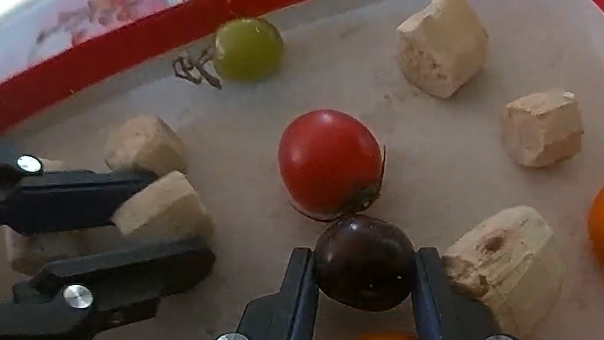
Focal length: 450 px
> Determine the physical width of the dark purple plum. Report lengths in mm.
I'd say 26 mm.
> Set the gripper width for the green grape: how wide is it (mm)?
26 mm or so.
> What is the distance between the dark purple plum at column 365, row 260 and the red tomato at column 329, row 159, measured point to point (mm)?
Just about 32 mm.
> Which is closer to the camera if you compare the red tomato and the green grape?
The closer one is the red tomato.
